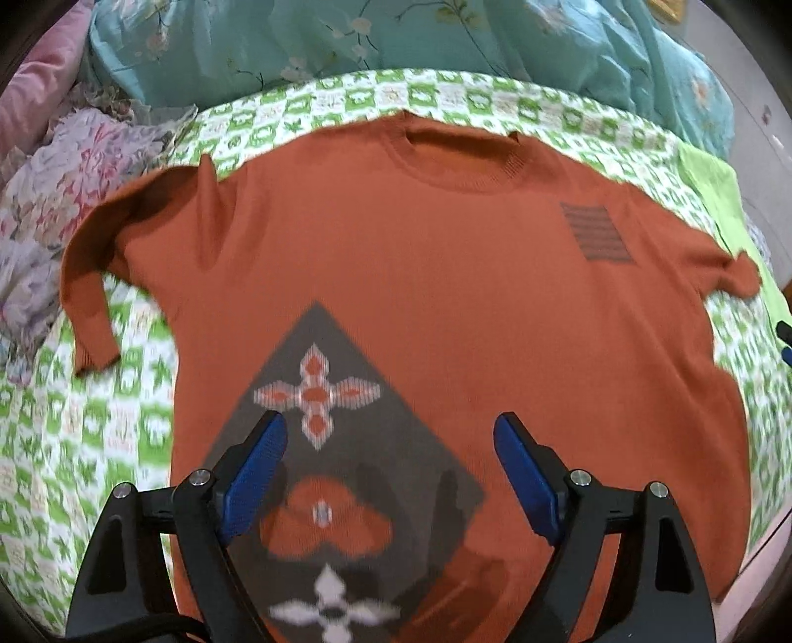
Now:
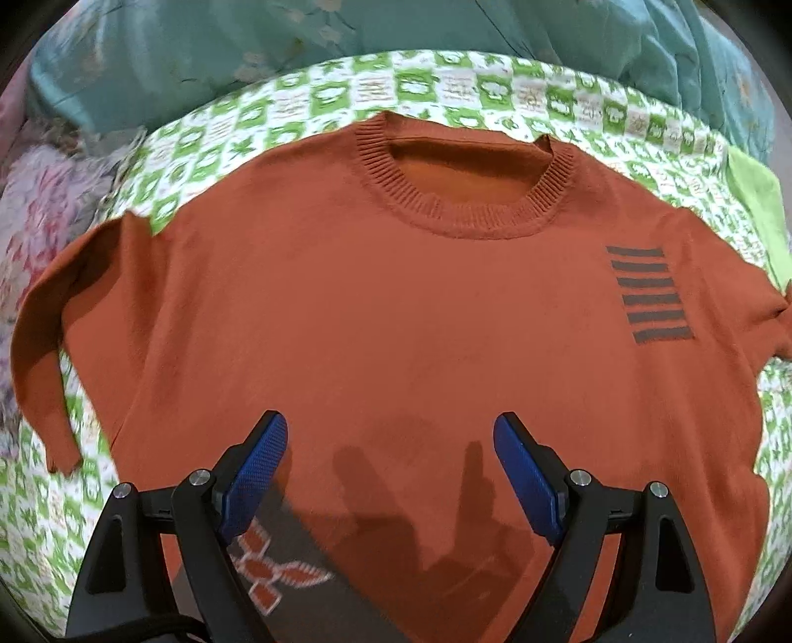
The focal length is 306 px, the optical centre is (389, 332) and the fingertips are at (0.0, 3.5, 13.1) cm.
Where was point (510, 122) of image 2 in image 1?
[489, 123]
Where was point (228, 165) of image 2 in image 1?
[283, 138]
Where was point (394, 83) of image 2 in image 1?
[407, 92]
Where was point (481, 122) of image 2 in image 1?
[468, 122]
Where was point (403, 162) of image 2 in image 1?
[415, 144]
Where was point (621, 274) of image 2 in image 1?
[571, 218]
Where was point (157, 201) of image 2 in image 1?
[217, 159]
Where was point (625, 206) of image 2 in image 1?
[575, 179]
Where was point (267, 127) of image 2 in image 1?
[312, 114]
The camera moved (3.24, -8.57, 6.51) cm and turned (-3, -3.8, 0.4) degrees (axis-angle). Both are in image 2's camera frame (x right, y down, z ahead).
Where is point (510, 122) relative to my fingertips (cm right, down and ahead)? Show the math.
In image 1: (489, 123)
Lens distortion: too large to triangulate
Depth ≈ 20.6 cm
Right of the camera ≈ 10.5 cm
Down from the camera ≈ -18.3 cm
Offset = (right, down, depth) - fingertips = (10.5, -18.3, 20.6) - (0.0, 3.5, 13.1) = (10.5, -21.8, 7.5) cm
Between the fingers? no
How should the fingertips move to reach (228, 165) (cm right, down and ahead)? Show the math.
In image 1: (283, 138)
Lens distortion: too large to triangulate
Depth ≈ 19.5 cm
Right of the camera ≈ -13.0 cm
Down from the camera ≈ -13.5 cm
Offset = (right, down, depth) - fingertips = (-13.0, -13.5, 19.5) - (0.0, 3.5, 13.1) = (-13.0, -17.0, 6.4) cm
Between the fingers? no
